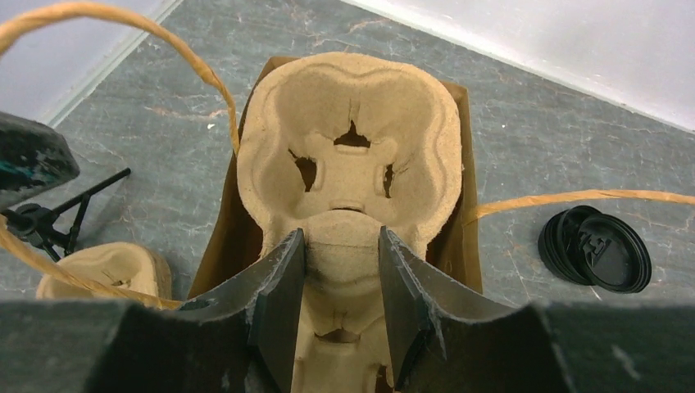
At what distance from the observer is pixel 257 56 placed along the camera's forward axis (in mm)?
549

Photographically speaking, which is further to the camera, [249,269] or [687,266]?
[687,266]

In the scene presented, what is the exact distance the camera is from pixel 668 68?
498mm

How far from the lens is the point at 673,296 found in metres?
0.430

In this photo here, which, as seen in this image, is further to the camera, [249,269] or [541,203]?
[541,203]

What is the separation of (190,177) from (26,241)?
17.8 centimetres

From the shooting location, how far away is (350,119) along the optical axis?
20.0 cm

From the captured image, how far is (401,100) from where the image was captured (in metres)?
0.186

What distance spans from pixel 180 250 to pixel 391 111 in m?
0.336

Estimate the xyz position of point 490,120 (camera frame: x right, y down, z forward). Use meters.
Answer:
(0.214, -0.114, 0.522)

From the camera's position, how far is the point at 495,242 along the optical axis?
0.445 metres

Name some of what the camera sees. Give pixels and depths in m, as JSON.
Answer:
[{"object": "black lid", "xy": [597, 250], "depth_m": 0.402}, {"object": "tan pulp cup carrier", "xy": [352, 106], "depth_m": 0.194}]

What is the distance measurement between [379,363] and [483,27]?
0.574 m

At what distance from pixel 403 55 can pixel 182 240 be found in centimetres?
42.6

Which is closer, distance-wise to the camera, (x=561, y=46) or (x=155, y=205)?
(x=155, y=205)

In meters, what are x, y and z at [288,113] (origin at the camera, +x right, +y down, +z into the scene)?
(-0.030, -0.044, 0.185)

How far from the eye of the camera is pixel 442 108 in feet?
0.568

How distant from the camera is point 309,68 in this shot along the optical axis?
0.597 feet
